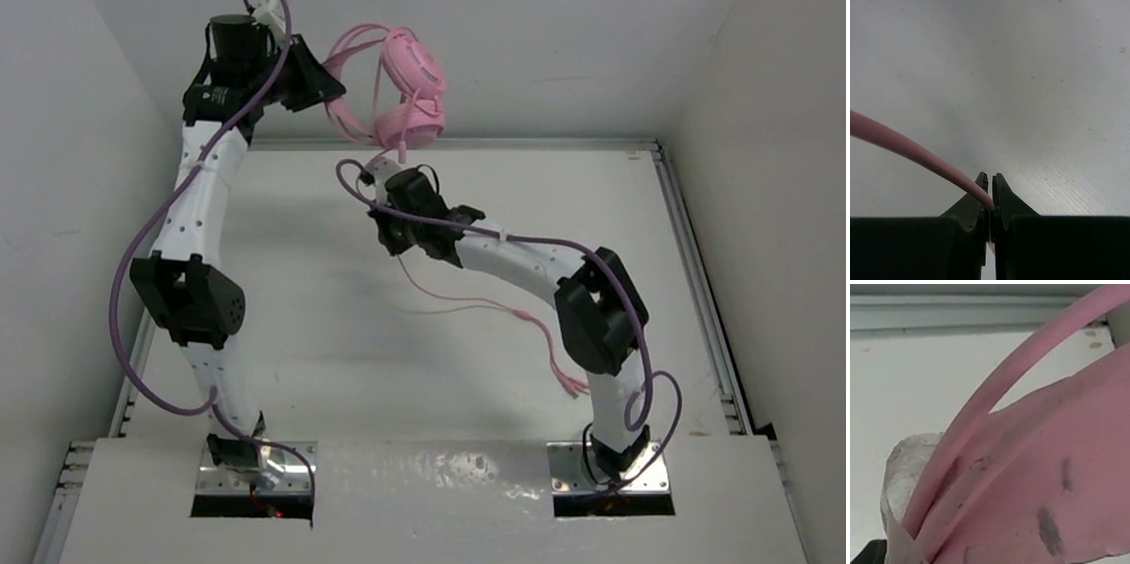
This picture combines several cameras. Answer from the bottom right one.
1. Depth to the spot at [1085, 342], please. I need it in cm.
Roughly 85.9 centimetres.
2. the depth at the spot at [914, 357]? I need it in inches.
Roughly 25.0 inches.
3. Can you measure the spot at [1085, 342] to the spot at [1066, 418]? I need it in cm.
Roughly 76.2 centimetres.
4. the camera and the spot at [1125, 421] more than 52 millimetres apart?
Yes.
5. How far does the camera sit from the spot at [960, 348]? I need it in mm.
Roughly 686 millimetres.
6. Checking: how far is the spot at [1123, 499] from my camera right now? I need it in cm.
Roughly 10.7 centimetres.
